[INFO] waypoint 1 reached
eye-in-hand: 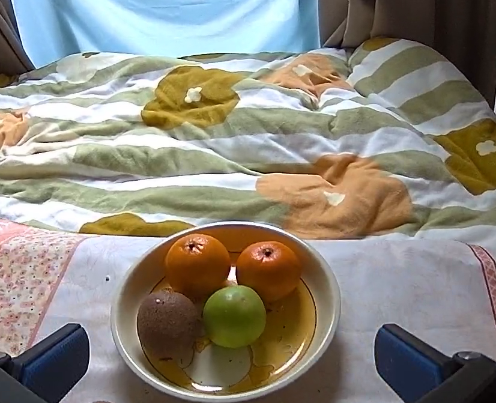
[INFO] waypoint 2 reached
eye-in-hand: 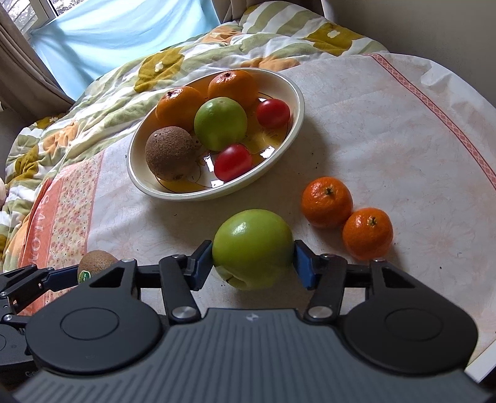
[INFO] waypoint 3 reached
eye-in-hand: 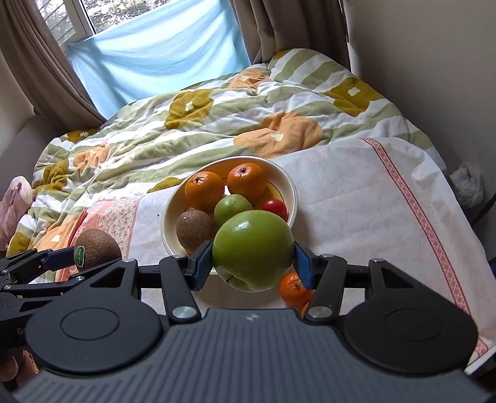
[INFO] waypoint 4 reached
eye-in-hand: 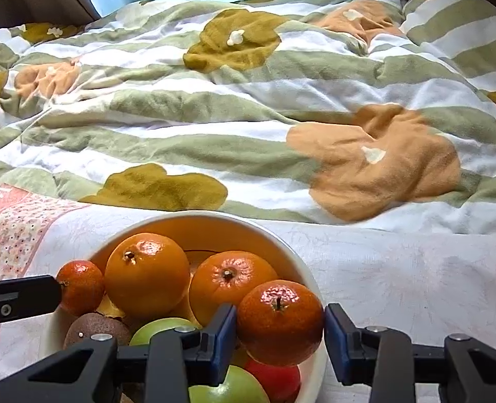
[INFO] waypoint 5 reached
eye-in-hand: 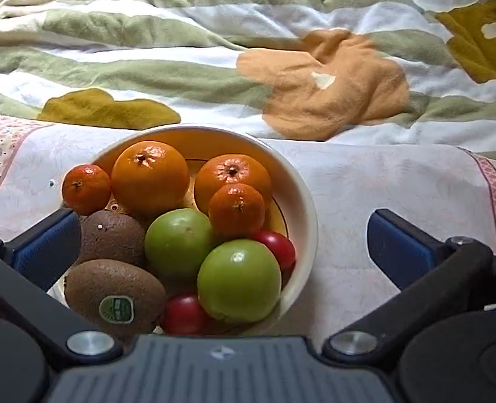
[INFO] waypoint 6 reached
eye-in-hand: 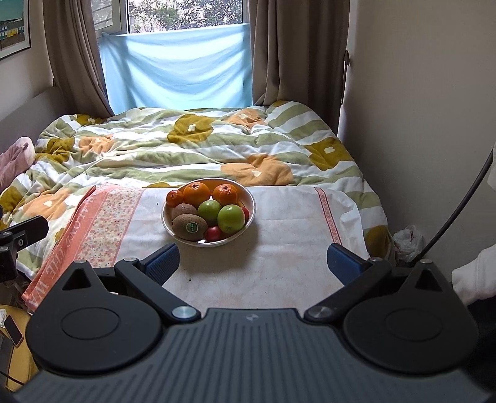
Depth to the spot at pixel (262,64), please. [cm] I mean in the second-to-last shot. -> 71.0 cm
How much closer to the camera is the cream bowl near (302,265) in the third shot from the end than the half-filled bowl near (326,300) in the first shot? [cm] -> 14.4 cm
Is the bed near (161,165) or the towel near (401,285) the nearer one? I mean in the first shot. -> The towel
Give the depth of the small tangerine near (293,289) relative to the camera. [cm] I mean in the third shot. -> 22.6 cm
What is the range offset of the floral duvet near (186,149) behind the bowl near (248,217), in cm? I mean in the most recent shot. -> 58.0 cm
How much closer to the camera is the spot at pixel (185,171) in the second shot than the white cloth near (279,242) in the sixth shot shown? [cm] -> 24.4 cm
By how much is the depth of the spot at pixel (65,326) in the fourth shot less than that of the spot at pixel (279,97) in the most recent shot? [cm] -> 107.8 cm
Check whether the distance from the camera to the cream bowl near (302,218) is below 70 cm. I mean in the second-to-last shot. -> Yes
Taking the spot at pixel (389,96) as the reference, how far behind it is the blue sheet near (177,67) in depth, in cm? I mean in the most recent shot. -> 55.4 cm
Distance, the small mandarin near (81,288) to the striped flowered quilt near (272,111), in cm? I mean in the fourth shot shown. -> 54.2 cm
